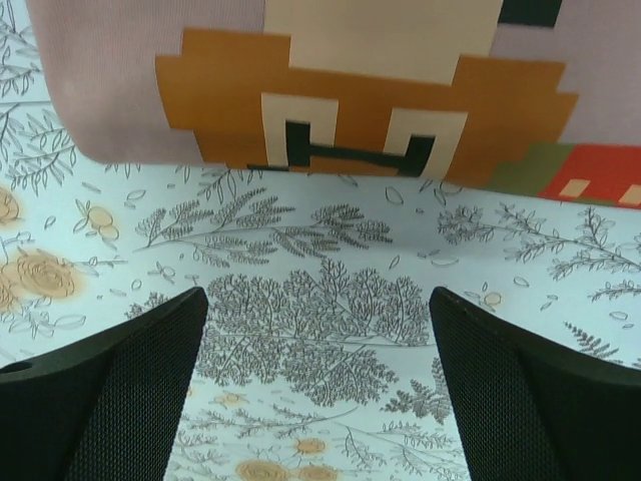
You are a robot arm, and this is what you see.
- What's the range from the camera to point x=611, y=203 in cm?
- Estimated at 13.0 centimetres.
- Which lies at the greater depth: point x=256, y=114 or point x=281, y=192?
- It would be point x=281, y=192.
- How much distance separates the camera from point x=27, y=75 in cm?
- It's about 13.4 centimetres away.
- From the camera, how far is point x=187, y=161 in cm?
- Point x=187, y=161 sits about 12.8 centimetres away.
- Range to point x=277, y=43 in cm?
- The camera is 9.6 centimetres from point x=277, y=43.
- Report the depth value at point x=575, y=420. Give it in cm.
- It's 6.4 centimetres away.
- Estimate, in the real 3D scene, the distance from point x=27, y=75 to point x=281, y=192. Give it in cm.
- About 9.6 centimetres.
